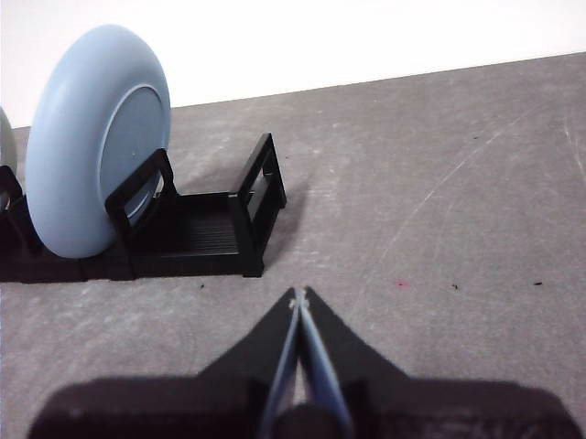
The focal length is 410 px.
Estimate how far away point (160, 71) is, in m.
0.371
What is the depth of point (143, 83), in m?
0.338
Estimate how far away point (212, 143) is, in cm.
61.6
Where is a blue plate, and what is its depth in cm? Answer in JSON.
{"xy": [103, 118], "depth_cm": 29.5}
